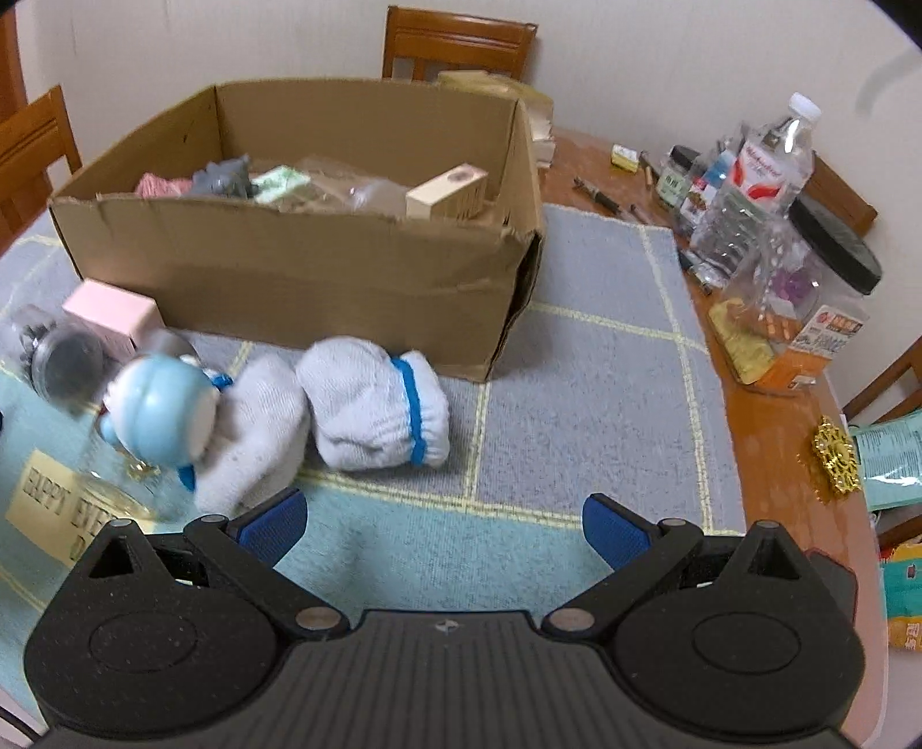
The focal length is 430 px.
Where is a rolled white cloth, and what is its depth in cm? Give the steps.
Position in the image: (373, 403)
Endpoints: (311, 406), (446, 399)
Span in the image = sqrt((446 - 311)^2 + (406 - 399)^2) = 135 px
Physical span: about 6.0 cm
Distance from the camera = focal length * physical span / span in the image = 430 * 6.0 / 135 = 19.1 cm
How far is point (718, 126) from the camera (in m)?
0.884
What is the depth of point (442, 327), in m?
0.212
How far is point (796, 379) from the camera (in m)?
0.267
